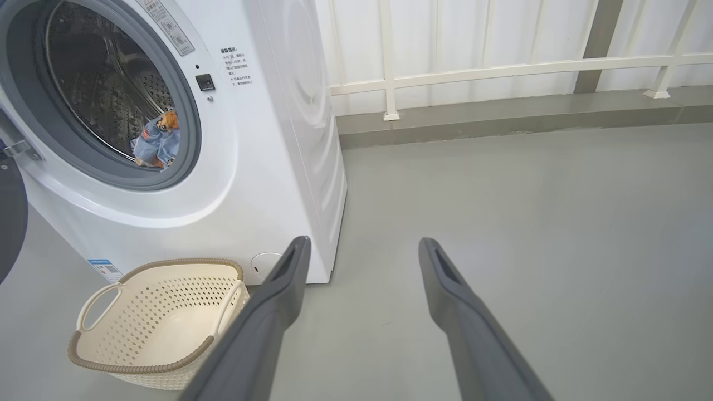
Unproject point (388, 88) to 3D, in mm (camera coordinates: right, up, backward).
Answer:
(134, 445, -1098)

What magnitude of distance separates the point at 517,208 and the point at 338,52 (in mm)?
844

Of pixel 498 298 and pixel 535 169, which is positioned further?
pixel 535 169

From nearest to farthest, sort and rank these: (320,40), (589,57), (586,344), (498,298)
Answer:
(586,344), (498,298), (320,40), (589,57)

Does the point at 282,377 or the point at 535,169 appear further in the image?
the point at 535,169

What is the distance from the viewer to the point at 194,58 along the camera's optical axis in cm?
35.8

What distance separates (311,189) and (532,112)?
0.999 meters

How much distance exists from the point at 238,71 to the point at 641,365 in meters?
0.716

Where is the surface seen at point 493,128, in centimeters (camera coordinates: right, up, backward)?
(54.6, 27.6, -106.7)

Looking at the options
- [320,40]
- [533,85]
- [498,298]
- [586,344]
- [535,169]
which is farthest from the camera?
[533,85]

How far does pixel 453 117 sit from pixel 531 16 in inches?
17.64

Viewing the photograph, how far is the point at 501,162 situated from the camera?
2.989 ft

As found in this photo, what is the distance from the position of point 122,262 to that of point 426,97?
1.227m

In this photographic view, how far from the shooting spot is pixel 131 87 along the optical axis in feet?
2.154

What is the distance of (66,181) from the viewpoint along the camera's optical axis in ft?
1.628

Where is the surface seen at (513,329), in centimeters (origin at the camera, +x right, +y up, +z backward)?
(27.6, -22.9, -46.5)

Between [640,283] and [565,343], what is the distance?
0.720 ft

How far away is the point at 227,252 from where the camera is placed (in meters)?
0.552

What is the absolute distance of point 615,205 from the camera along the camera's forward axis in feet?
2.189

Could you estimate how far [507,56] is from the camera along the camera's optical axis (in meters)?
1.072

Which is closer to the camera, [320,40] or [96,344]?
[96,344]

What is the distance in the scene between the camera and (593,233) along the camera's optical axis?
2.000 feet

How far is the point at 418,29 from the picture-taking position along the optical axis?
1.044 m
